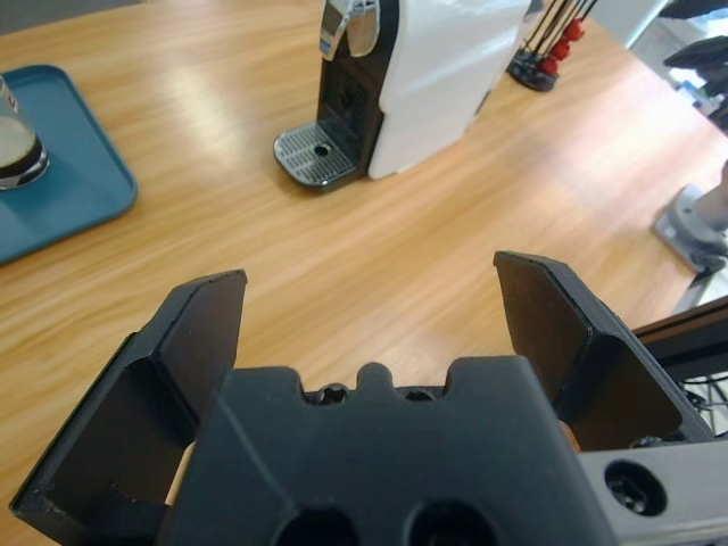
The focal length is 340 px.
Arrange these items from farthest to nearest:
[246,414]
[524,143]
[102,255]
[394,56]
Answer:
[524,143] → [102,255] → [394,56] → [246,414]

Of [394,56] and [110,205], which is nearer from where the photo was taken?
[394,56]

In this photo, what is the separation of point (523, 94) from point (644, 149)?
0.254m

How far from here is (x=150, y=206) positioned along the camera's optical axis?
13.66 inches

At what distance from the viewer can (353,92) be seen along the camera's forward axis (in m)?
0.339

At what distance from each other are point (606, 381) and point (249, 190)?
1.265 feet

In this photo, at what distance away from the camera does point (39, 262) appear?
0.301 m

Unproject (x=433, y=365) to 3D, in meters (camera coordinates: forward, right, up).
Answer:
(0.351, 0.065, -0.073)

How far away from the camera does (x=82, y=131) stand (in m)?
0.359

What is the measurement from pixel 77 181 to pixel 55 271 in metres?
0.100

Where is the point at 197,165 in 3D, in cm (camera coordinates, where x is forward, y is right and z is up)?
(37.9, -19.5, 14.6)

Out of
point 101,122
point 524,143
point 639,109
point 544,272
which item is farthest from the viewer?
point 639,109

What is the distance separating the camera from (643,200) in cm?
55.3

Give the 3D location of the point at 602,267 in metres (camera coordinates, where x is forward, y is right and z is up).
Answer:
(0.466, 0.320, 0.038)

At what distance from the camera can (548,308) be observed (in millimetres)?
94

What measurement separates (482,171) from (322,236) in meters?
0.266

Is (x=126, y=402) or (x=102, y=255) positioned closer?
(x=126, y=402)

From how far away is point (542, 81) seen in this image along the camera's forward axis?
1.961 feet

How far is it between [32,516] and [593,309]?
117 mm

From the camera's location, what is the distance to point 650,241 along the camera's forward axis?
1.689 feet

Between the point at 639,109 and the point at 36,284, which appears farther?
the point at 639,109

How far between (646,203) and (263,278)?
618 millimetres

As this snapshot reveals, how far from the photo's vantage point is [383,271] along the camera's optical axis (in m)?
0.382
